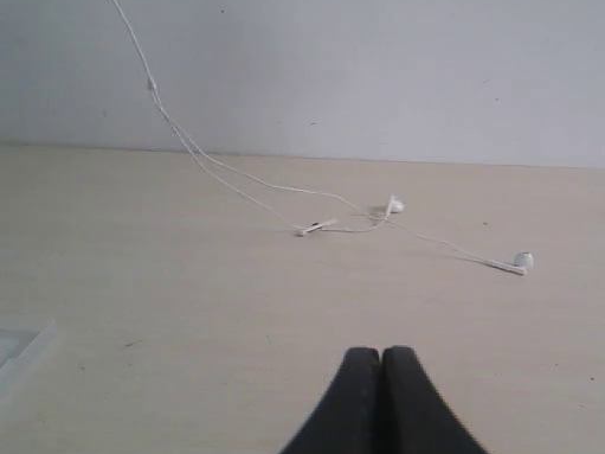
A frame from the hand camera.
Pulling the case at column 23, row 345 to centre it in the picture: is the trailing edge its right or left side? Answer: left
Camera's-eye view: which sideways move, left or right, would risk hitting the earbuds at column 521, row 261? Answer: right
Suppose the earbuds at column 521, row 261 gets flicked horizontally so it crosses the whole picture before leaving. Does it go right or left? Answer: left
